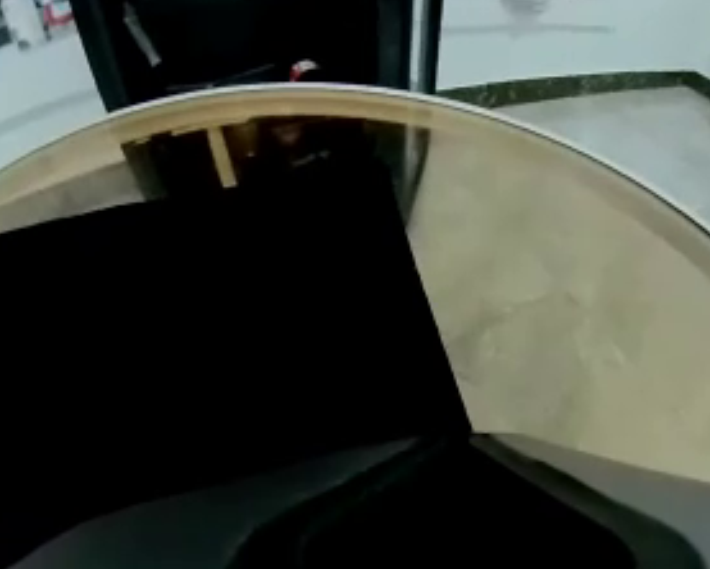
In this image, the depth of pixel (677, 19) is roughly 1.04 meters.
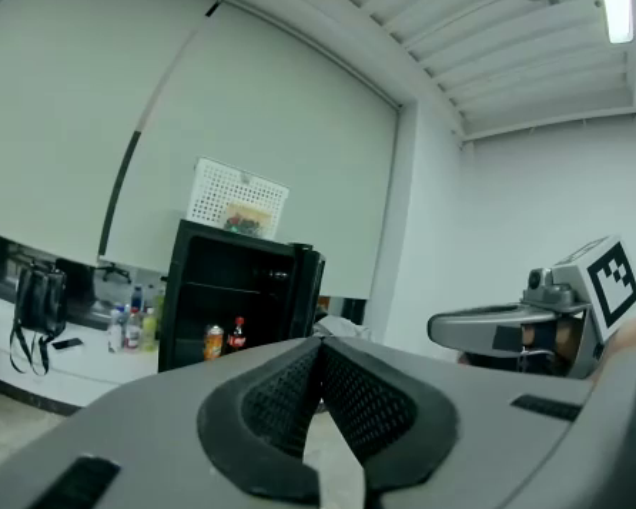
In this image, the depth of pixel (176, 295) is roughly 0.50 meters.
